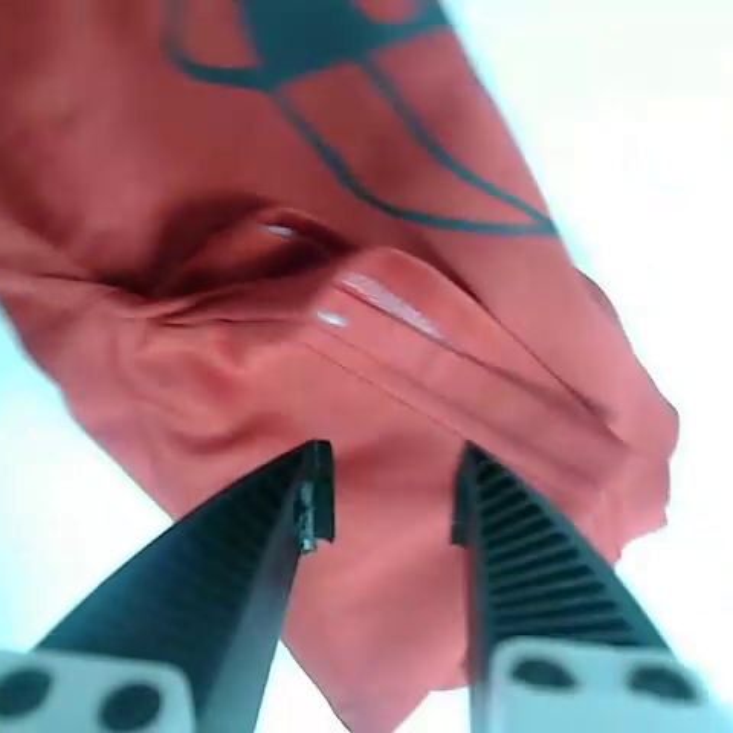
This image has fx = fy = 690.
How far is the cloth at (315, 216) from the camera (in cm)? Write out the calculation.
Real size ≈ 13.2 cm
Edge pixels: (89, 430), (471, 70)
Size in the image = √((471 - 89)² + (430 - 70)²) = 525 px
Distance = focal length · real size / size in the image = 690 · 13.2 / 525 = 17.3 cm
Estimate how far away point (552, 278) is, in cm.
18.8
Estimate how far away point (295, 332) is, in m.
0.178
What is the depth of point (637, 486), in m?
0.210
